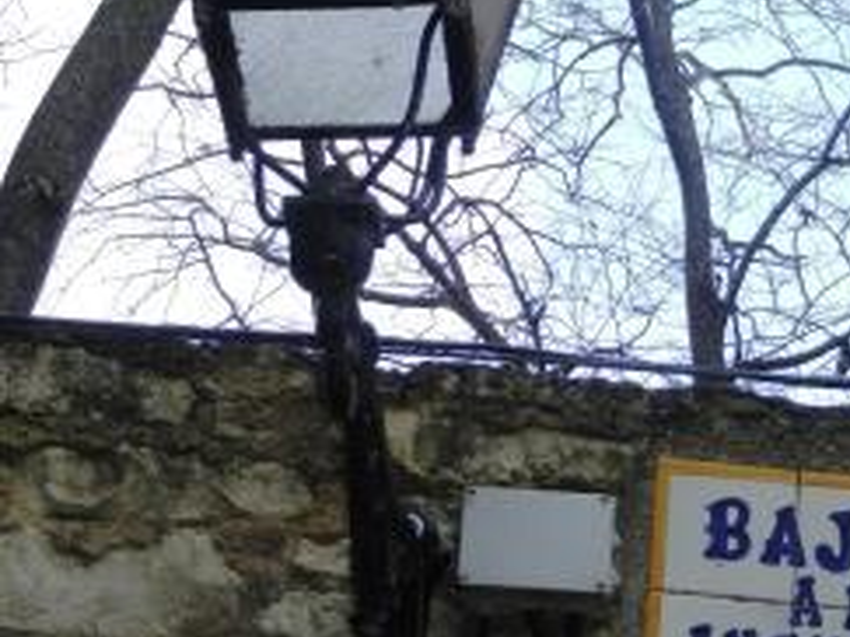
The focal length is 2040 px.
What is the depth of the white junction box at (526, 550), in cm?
234.8
